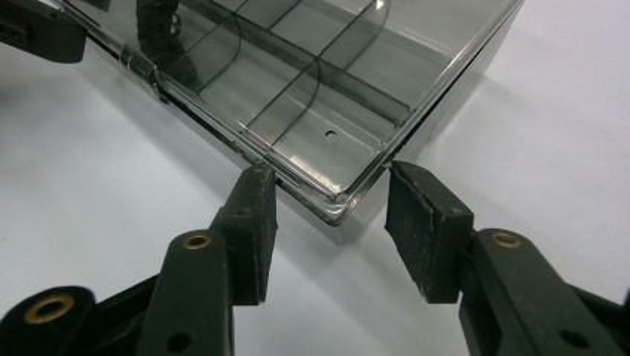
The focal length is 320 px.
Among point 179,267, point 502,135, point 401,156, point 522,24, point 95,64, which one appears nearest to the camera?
point 179,267

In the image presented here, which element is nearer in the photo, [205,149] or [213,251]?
[213,251]

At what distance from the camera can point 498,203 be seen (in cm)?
13.7

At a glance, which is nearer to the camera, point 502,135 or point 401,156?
point 401,156

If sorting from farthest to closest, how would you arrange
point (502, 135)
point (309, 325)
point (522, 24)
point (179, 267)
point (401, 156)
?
1. point (522, 24)
2. point (502, 135)
3. point (309, 325)
4. point (401, 156)
5. point (179, 267)

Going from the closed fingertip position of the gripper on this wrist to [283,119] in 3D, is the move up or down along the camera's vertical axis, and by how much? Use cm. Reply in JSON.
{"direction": "up", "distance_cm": 3.7}

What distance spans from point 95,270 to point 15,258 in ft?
0.15

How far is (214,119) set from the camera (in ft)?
0.38

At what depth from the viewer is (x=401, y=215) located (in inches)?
3.51

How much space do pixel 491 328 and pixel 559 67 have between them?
15.7 centimetres

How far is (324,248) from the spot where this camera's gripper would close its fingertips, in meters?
0.04

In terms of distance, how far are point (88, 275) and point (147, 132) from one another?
7.8cm

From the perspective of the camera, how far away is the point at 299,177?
0.309 feet

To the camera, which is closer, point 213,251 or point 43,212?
point 213,251

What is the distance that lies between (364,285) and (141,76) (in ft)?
0.40

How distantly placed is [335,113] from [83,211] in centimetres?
13.7

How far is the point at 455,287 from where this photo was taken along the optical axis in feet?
0.25

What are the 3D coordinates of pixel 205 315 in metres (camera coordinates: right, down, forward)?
(-0.017, 0.022, 0.051)

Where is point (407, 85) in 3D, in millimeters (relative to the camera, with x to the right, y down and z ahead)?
(48, -48, 166)

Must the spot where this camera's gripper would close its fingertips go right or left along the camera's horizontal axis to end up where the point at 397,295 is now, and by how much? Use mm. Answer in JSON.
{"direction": "right", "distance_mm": 24}

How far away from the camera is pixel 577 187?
5.33 inches

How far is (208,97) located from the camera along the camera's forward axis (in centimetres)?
18.1

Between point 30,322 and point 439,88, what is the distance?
0.385ft

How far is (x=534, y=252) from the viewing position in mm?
64

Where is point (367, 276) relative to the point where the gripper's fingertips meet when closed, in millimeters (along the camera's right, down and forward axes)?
(13, 34, 19)

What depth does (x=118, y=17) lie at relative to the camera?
0.18m

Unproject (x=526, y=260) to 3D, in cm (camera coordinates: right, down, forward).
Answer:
(4.1, 1.6, 6.2)
